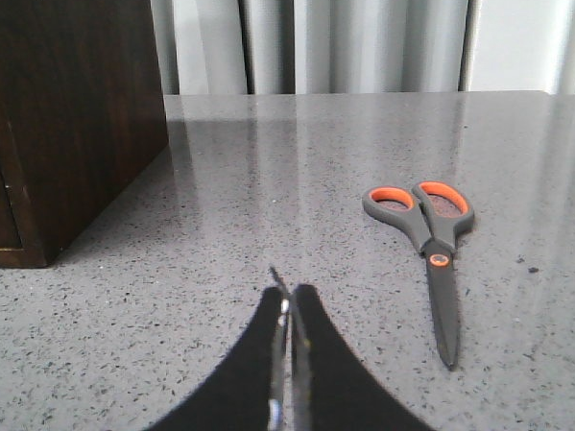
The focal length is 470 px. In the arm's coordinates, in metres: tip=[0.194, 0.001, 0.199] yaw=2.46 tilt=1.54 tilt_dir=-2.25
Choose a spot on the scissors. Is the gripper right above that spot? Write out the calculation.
Scissors: at (431, 229)
Where the gripper would land: below the picture
Gap right in the picture ≈ 0.090 m
Gap up in the picture ≈ 0.186 m
Picture right, in the arm's axes = (cos(yaw), sin(yaw)) = (cos(2.46), sin(2.46)) = (-0.777, 0.630)
Picture up, in the arm's axes = (-sin(yaw), cos(yaw)) = (-0.630, -0.777)
Move = gap right · picture right + gap up · picture up = 0.090 · (-0.777, 0.630) + 0.186 · (-0.630, -0.777) = (-0.187, -0.088) m
Goal = tip + move = (0.194, 0.001) + (-0.187, -0.088) = (0.007, -0.087) m
Distance to move = √((-0.187)² + (-0.088)²) = 0.207 m
Lined up (within 0.02 m)? 0.207 ≥ 0.02, so no
